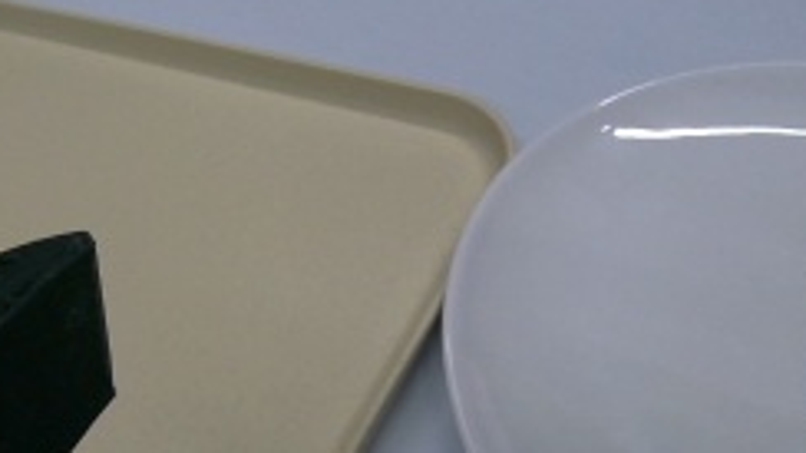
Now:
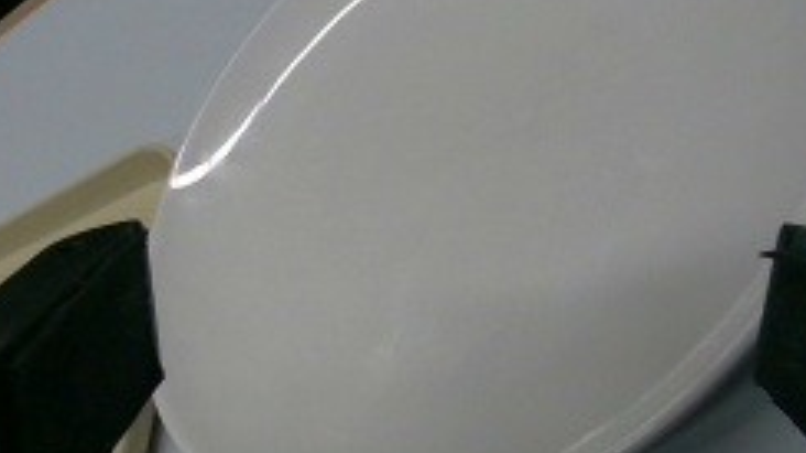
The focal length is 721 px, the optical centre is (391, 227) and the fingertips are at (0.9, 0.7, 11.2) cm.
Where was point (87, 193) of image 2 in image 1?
[362, 90]
